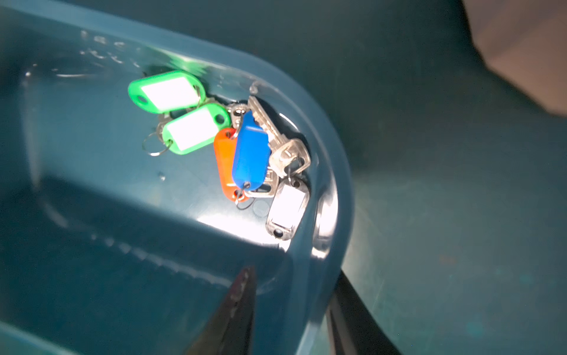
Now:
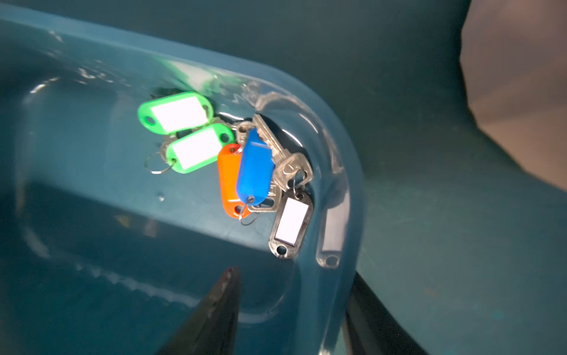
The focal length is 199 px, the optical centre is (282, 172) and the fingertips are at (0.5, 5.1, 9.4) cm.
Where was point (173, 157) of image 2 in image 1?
[169, 138]
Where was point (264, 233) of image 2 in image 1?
[261, 216]
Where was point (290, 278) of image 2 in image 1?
[284, 260]
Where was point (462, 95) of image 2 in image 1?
[465, 31]
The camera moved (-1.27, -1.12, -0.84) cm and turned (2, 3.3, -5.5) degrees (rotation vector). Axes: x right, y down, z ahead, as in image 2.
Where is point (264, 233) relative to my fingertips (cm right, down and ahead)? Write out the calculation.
Match in image 1: (261, 216)
Lens distortion: small
Without the rotation = (261, 216) rotated by (-2, -3.3, 5.5) degrees = (245, 221)
Parallax in x = 245 - 264 = -19 px
Pixels from centre = 245 - 282 = -37 px
Depth = (focal length * move right - pixels from centre * move ahead) / parallax = (199 * (-1.27) - (-37) * (-0.84)) / (-19) = (-252.73 - 31.08) / (-19) = -283.81 / (-19) = 14.9 cm
Right of the camera: about -1.3 cm
Down from the camera: about 4.3 cm
Offset = (right, down, depth) - fingertips = (-1.3, 4.3, 14.9) - (0.5, 5.1, 9.4) = (-1.8, -0.8, 5.5) cm
Between the fingers? no
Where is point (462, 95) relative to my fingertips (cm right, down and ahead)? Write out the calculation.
Match in image 1: (465, 31)
Lens distortion: small, but non-square pixels can throw off triangulation
Depth by eye: about 11.5 cm
Right of the camera: about 10.4 cm
Down from the camera: about -4.1 cm
Offset = (right, down, depth) - fingertips = (10.4, -4.1, 11.5) - (0.5, 5.1, 9.4) = (9.9, -9.2, 2.1) cm
Between the fingers? no
